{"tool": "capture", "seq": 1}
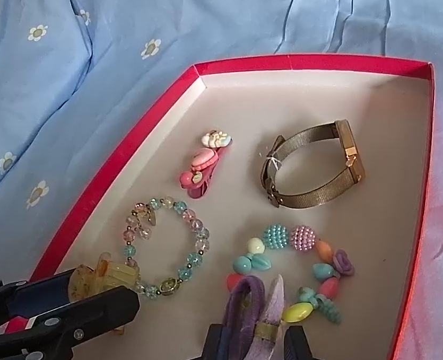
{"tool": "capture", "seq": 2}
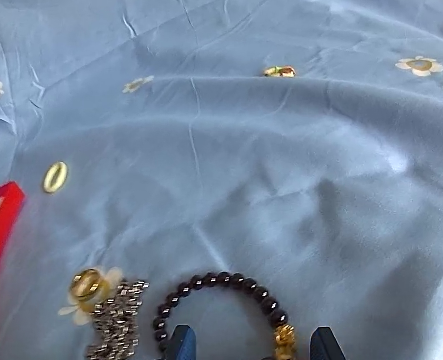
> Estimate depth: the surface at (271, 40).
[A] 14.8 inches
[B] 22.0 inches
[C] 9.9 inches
A
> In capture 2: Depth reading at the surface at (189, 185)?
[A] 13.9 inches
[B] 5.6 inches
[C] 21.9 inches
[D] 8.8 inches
D
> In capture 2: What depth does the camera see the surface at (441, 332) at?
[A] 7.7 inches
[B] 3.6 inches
B
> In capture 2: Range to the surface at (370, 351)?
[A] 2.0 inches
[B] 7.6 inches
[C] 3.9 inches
C
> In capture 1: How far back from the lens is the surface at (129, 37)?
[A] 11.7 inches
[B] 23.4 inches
B
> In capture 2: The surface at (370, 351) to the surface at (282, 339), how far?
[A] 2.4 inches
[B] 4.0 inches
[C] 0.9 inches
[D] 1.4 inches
D
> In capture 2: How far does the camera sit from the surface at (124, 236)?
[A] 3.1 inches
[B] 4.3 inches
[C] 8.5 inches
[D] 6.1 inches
C
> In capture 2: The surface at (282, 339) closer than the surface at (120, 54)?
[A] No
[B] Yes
B
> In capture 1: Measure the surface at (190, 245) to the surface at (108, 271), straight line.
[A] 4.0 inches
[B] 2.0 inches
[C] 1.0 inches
B
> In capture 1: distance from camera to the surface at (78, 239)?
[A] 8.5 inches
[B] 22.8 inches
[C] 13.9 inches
A
